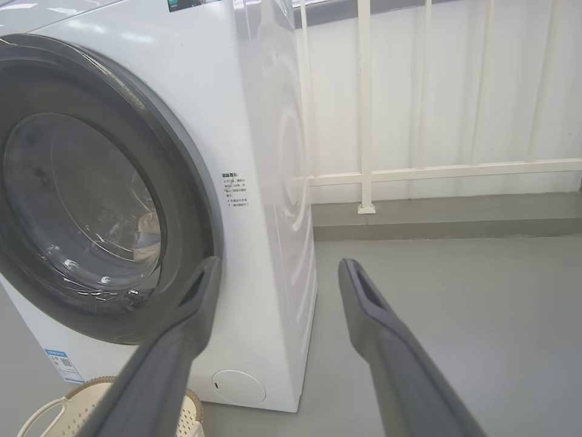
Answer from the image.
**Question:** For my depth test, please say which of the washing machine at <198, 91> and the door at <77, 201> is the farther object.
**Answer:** As for the washing machine at <198, 91> and the door at <77, 201>, the farther away is the door.

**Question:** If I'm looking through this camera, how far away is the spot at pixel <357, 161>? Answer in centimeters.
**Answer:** In this image, the depth of the spot at pixel <357, 161> is roughly 113.3 centimeters.

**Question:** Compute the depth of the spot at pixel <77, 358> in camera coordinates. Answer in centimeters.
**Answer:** Relative to the camera, the spot at pixel <77, 358> sits at a depth of 57.4 centimeters.

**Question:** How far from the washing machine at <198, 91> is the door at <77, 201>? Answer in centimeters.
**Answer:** Going straight from the door at <77, 201> to the washing machine at <198, 91> covers 34.7 centimeters.

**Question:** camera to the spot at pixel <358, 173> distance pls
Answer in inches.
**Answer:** From the lens, the spot at pixel <358, 173> is about 43.6 inches away.

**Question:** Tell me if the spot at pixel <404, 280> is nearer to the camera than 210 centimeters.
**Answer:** Yes.

